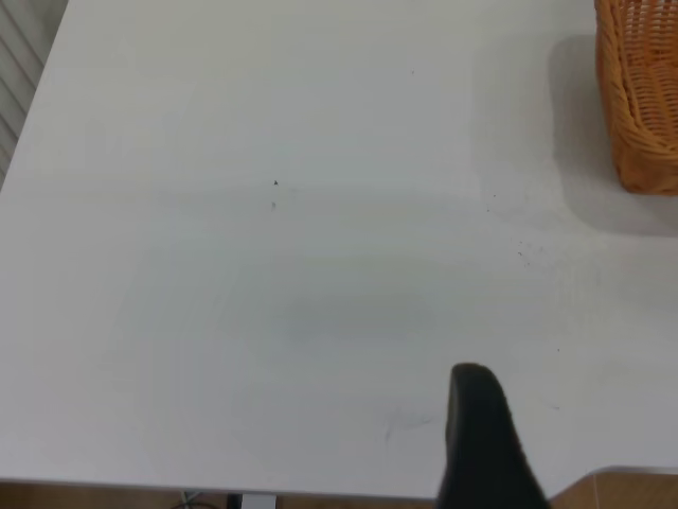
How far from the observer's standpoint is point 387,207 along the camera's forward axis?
1.647 ft

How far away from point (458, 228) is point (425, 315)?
0.077 meters

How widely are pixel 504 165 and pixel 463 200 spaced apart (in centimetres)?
4.8

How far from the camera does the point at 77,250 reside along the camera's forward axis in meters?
0.487

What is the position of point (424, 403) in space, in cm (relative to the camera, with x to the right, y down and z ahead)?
(5.2, 9.3, 42.9)

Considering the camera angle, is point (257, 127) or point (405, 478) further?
point (257, 127)

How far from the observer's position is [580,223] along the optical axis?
0.493 m

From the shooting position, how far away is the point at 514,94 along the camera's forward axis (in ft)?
1.816

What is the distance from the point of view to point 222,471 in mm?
411

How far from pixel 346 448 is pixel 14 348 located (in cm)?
23.9

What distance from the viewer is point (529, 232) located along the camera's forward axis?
0.490 meters

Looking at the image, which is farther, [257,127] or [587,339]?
[257,127]

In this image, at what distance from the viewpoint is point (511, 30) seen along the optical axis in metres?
0.588

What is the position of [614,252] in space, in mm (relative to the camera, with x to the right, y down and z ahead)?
(197, -7, 481)

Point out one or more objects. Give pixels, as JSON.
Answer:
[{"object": "brown floor", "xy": [637, 490]}, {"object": "basket", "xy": [639, 101]}]

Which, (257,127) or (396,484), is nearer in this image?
(396,484)

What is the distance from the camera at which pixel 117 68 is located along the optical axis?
0.571 m

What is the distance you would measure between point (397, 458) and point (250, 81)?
0.339 m
